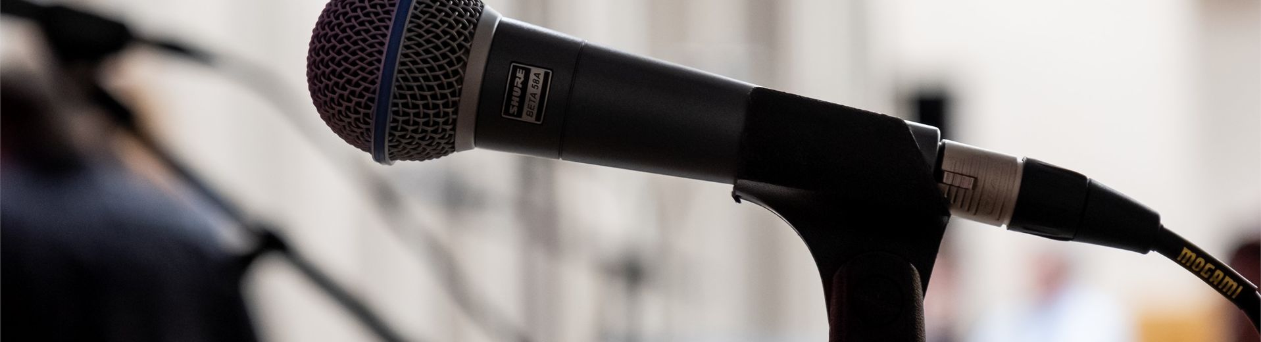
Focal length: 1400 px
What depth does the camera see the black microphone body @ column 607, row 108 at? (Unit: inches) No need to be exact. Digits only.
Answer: 14
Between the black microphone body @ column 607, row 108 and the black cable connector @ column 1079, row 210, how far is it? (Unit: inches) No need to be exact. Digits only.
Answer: 5
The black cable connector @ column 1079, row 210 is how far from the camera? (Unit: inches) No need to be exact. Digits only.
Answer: 15
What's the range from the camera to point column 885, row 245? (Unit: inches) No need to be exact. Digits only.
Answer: 15
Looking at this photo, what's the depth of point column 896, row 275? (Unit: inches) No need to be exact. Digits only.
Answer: 15
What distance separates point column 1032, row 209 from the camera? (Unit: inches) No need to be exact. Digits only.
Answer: 15
